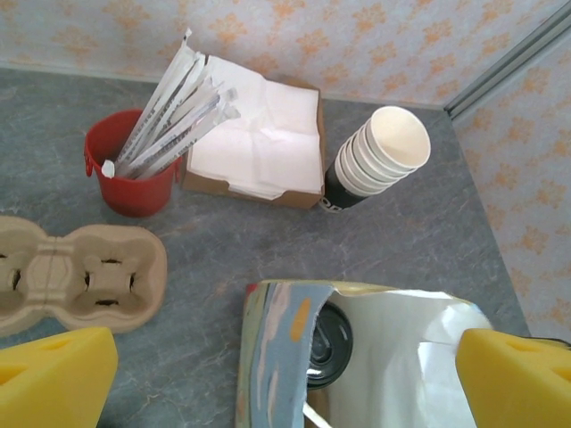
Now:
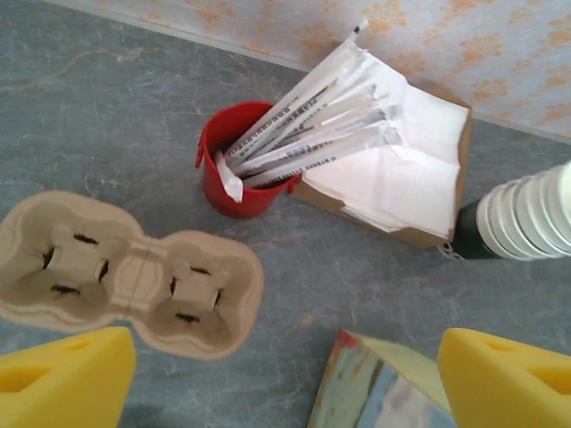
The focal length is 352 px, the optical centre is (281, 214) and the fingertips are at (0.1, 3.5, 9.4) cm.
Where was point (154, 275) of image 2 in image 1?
[64, 267]
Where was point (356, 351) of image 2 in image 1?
[256, 289]
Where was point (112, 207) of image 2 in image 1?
[13, 218]
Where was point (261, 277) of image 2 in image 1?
[165, 253]
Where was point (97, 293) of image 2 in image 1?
[14, 298]
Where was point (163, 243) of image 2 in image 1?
[67, 240]
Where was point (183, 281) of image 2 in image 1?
[96, 273]
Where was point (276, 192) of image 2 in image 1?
[163, 182]
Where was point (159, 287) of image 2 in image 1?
[71, 276]
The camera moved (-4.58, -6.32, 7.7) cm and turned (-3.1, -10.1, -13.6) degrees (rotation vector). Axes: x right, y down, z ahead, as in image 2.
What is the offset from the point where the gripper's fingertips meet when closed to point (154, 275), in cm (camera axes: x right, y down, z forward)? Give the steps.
Match in image 1: (64, 267)
Lens distortion: small
Corrected for the turn = (64, 267) rotated by (3.1, 10.1, 13.6) degrees = (139, 203)
Disparity in y = 203 - 275 = -72 px
Pixels from centre = 203 - 214 = -11 px
Depth = (focal length * move down - pixels from centre * move ahead) / disparity = (352 * (-6.32) - (-11) * 7.7) / (-72) = (-2224.64 - (-84.7)) / (-72) = -2139.94 / (-72) = 29.7 cm
Right of the camera = (x - centre x) * depth / focal length = (154 - 281) * 29.7 / 352 = -10.7 cm
Down from the camera = (y - centre y) * depth / focal length = (275 - 214) * 29.7 / 352 = 5.1 cm
From the fingertips = (right, down, depth) - fingertips = (-10.7, 5.1, 29.7) - (0.1, 3.5, 9.4) = (-10.8, 1.6, 20.3) cm
Between the fingers? no
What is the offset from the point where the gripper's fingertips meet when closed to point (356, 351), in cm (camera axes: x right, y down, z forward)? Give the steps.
Match in image 1: (256, 289)
Lens distortion: small
Corrected for the turn = (256, 289) rotated by (3.1, 10.1, 13.6) degrees = (303, 269)
Disparity in y = 269 - 351 = -82 px
Pixels from centre = 269 - 214 = 55 px
Depth = (focal length * move down - pixels from centre * move ahead) / disparity = (352 * (-6.32) - 55 * 7.7) / (-82) = (-2224.64 - 423.5) / (-82) = -2648.14 / (-82) = 32.3 cm
Right of the camera = (x - centre x) * depth / focal length = (356 - 281) * 32.3 / 352 = 6.9 cm
Down from the camera = (y - centre y) * depth / focal length = (351 - 214) * 32.3 / 352 = 12.6 cm
From the fingertips = (right, down, depth) - fingertips = (6.9, 12.6, 32.3) - (0.1, 3.5, 9.4) = (6.8, 9.1, 22.9) cm
Between the fingers? no
